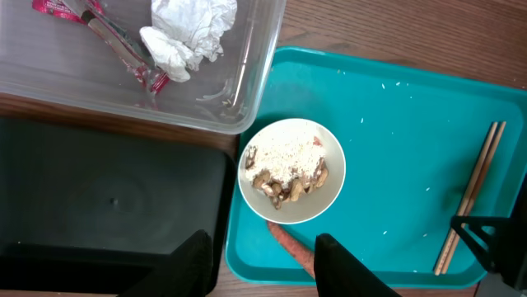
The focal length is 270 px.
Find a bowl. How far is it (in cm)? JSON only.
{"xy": [297, 211], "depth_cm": 31.5}
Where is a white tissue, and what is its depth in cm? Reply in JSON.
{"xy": [191, 21], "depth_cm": 25.1}
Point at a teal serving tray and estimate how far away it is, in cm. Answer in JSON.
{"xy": [408, 116], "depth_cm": 34.7}
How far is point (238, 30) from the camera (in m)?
0.29
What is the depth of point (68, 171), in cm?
29.8
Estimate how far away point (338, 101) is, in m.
0.33
